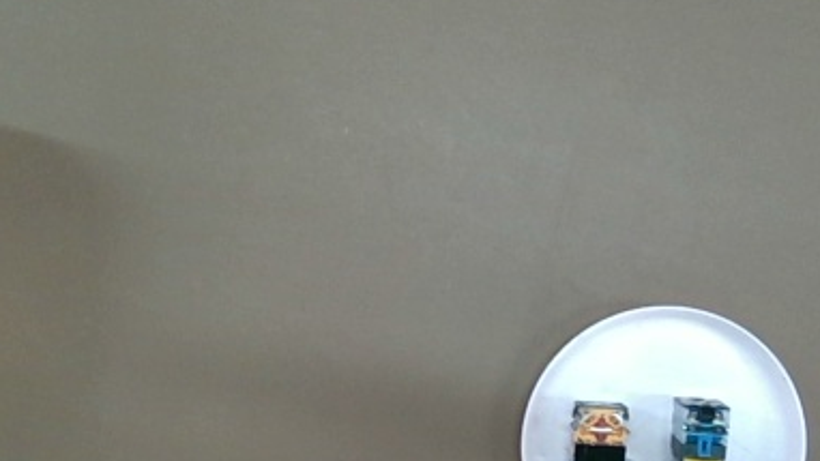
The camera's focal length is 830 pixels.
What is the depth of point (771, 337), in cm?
54.8
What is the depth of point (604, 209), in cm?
54.4
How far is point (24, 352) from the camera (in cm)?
56.9
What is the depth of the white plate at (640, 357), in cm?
53.8
